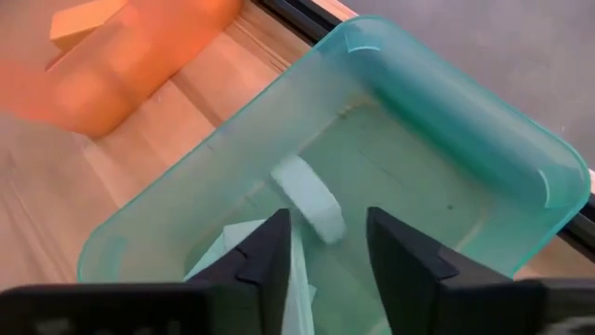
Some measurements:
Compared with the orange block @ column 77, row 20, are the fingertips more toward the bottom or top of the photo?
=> bottom
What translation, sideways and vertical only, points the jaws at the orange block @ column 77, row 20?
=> 0.190m left, 0.082m up
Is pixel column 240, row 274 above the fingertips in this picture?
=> no
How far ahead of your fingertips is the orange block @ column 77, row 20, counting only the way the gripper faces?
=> 0.166m
